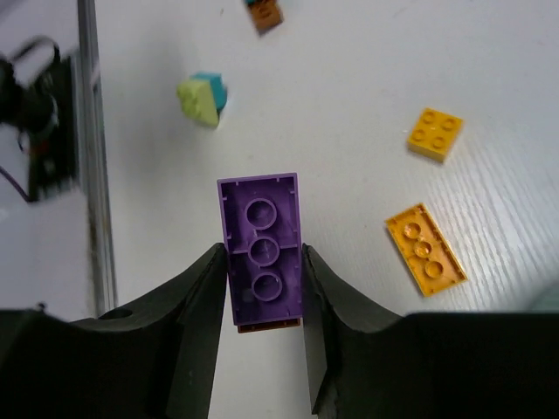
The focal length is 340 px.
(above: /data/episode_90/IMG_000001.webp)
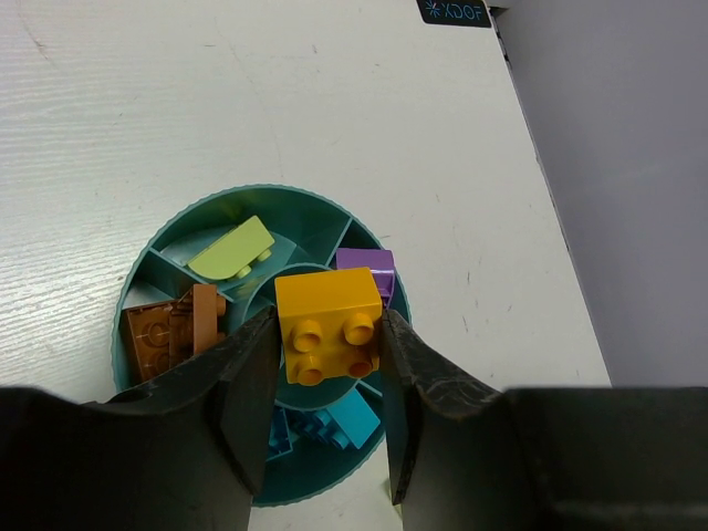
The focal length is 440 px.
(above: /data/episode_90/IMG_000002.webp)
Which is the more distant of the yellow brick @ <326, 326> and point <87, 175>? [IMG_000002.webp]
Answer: Point <87, 175>, I'd say.
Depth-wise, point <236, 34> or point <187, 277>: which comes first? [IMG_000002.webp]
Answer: The nearer one is point <187, 277>.
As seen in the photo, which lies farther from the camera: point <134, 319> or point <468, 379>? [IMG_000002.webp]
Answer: Point <134, 319> is deeper.
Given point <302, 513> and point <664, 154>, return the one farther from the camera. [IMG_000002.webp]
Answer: My answer is point <664, 154>.
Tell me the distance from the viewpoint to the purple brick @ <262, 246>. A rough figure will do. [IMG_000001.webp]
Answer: Around 147 millimeters.
